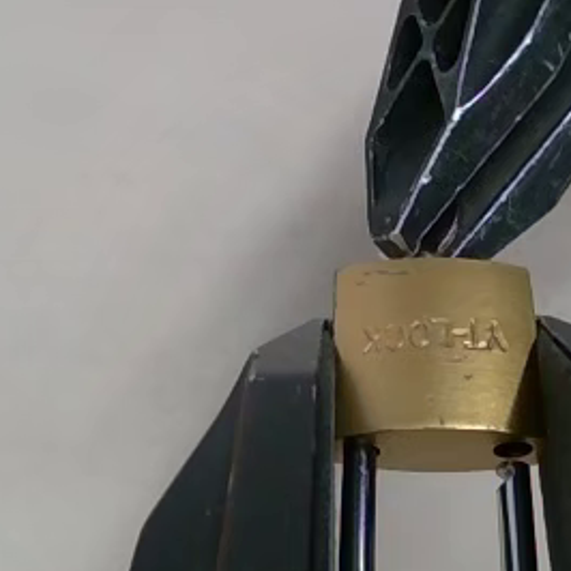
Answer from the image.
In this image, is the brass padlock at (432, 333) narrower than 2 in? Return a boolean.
True

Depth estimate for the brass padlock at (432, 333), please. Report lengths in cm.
9.3 cm.

